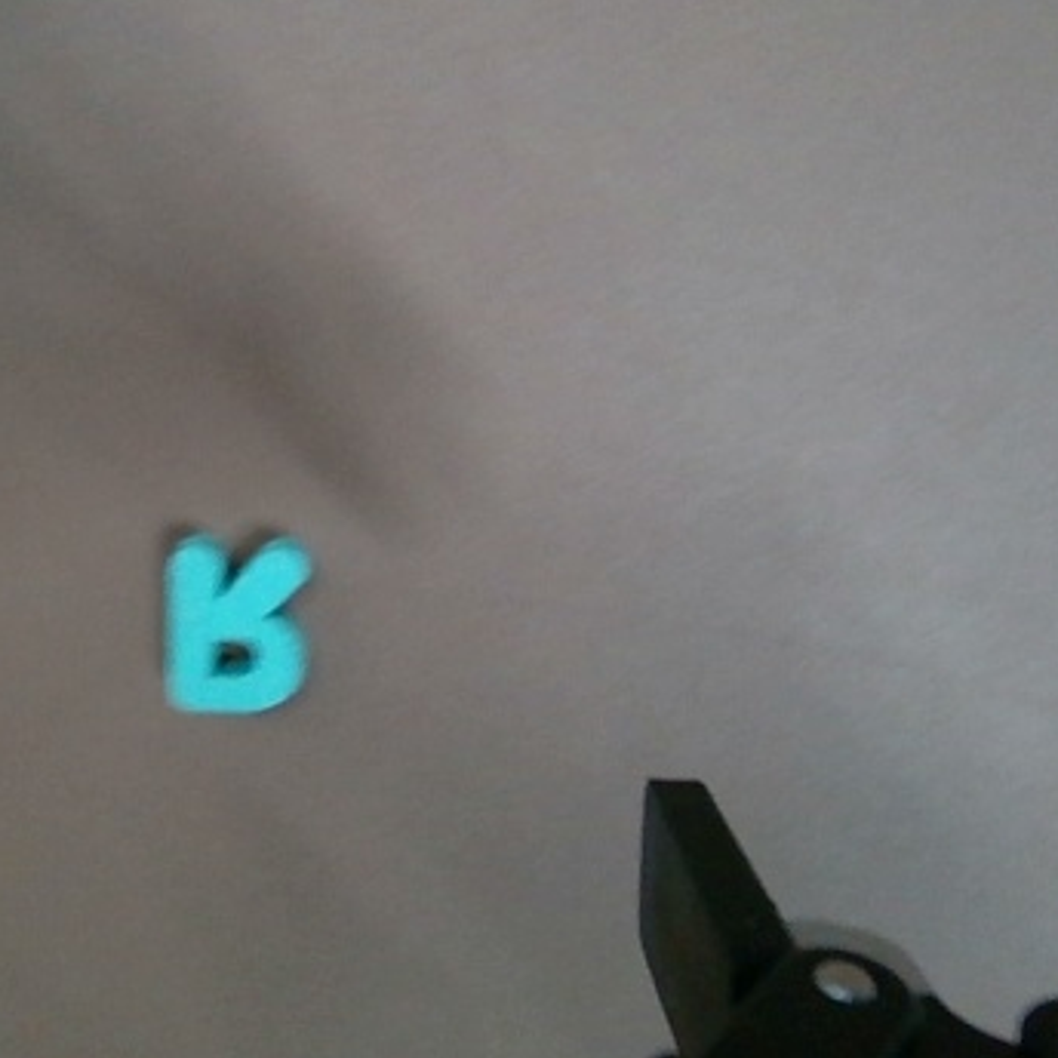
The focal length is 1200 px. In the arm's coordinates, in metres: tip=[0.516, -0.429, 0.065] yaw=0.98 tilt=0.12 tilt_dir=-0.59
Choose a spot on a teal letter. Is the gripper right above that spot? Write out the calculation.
Teal letter: pixel (232, 635)
Where the gripper would land: (316, 625)
Offset right in the image ≈ -0.016 m
Offset up in the image ≈ 0.001 m
Image right, in the arm's axes = (cos(yaw), sin(yaw)) = (cos(0.98), sin(0.98)) = (0.557, 0.830)
Image up, in the arm's axes = (-sin(yaw), cos(yaw)) = (-0.830, 0.557)
Move = offset right · image right + offset up · image up = -0.016 · (0.557, 0.830) + 0.001 · (-0.830, 0.557) = (-0.010, -0.013) m
Target = tip + move = (0.516, -0.429) + (-0.010, -0.013) = (0.506, -0.442) m
Distance to move = √((-0.010)² + (-0.013)²) = 0.016 m
Lined up (within 0.02 m)? 0.016 < 0.02, so yes
